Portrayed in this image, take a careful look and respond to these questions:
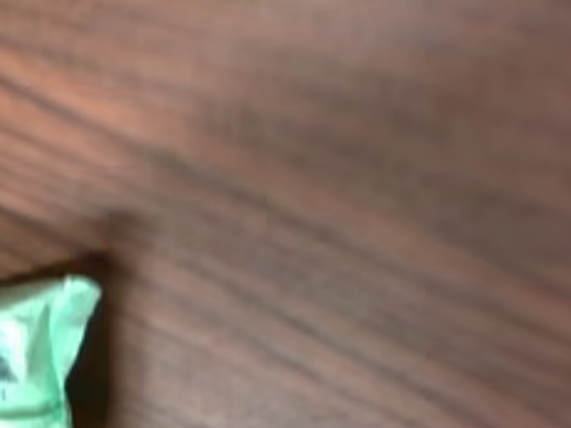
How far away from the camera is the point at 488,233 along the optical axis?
0.174 m

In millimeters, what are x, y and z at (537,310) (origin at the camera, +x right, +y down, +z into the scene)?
(49, 20, 178)

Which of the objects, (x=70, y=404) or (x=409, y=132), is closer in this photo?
(x=409, y=132)

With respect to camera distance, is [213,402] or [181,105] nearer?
[181,105]

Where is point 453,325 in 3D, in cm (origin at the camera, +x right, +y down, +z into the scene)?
(3.4, 2.4, 18.2)

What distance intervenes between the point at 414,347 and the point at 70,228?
8.3 cm

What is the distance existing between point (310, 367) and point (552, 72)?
8.0 centimetres

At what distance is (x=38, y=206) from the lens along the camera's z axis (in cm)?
19.1

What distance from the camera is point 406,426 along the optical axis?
191 mm

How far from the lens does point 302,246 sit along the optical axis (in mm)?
182

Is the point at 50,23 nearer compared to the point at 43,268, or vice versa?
the point at 50,23

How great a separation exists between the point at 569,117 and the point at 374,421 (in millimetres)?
78

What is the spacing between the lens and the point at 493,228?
0.570 feet

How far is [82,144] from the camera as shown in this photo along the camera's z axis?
0.183 m

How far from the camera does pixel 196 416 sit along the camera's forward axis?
7.91 inches

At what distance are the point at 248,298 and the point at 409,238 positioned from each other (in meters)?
0.038

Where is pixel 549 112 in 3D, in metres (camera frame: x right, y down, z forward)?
(0.048, -0.019, 0.165)

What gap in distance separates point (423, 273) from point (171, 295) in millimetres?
57

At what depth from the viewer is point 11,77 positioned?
18.1cm

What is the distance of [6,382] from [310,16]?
0.108 m

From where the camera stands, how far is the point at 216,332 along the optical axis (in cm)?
19.2
